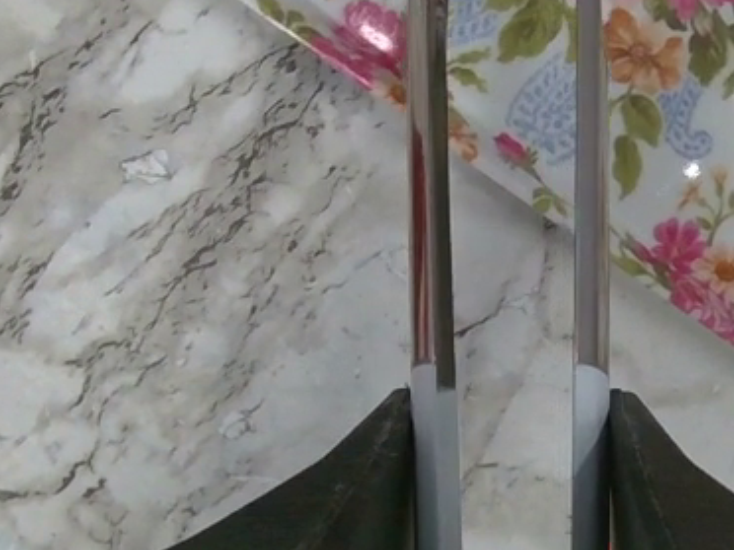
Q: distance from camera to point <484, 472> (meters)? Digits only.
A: 0.235
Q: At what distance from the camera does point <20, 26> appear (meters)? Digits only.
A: 0.224
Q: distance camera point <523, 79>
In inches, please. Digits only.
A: 8.6
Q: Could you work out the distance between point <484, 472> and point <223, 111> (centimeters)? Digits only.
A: 11.7
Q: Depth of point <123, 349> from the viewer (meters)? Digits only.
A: 0.233
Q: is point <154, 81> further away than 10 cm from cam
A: Yes.
